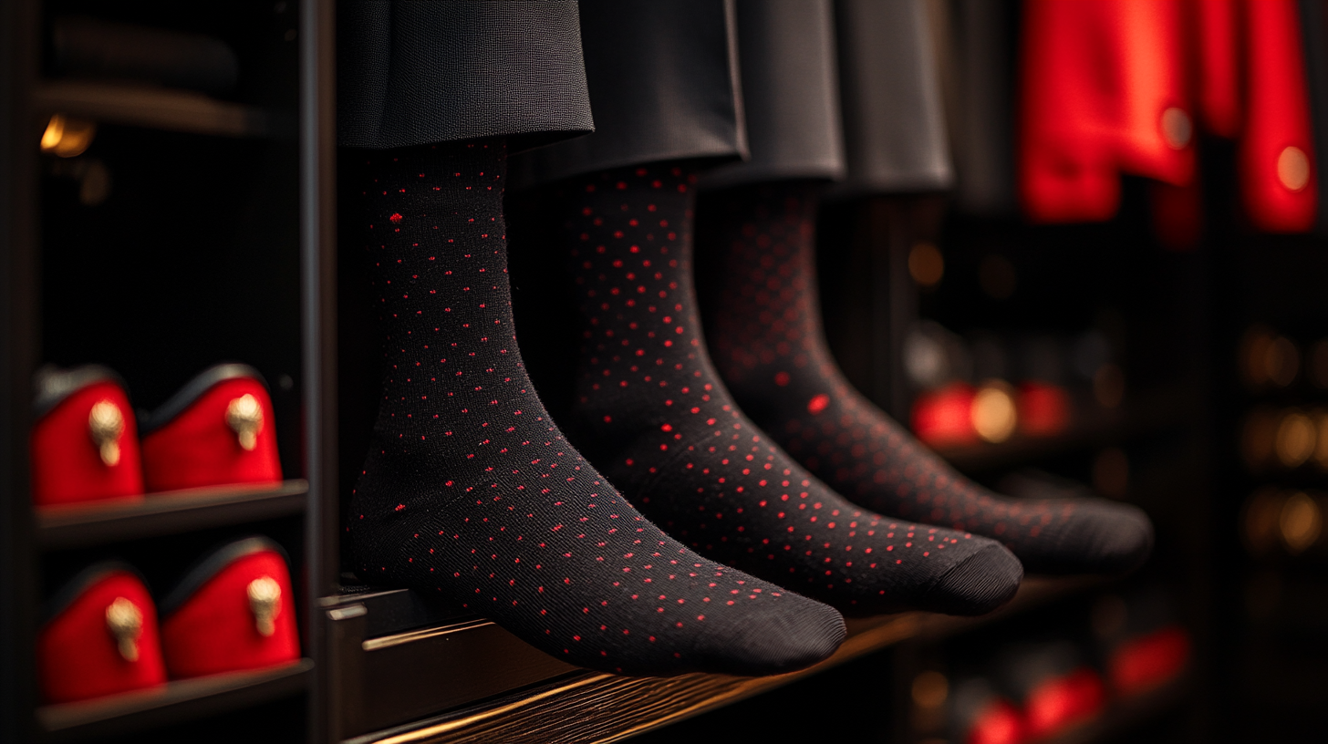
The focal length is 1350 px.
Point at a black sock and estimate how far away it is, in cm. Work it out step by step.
Location: (517, 465)
Edges: (361, 159), (669, 673)
Size in pixels = √((669 − 361)² + (673 − 159)²) = 599 px
Actual size ≈ 30.0 cm
Distance from the camera = focal length × actual size / size in pixels = 1350 × 30.0 / 599 = 67.6 cm
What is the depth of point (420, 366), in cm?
69.1
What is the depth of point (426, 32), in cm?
66.2
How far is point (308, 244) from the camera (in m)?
0.612
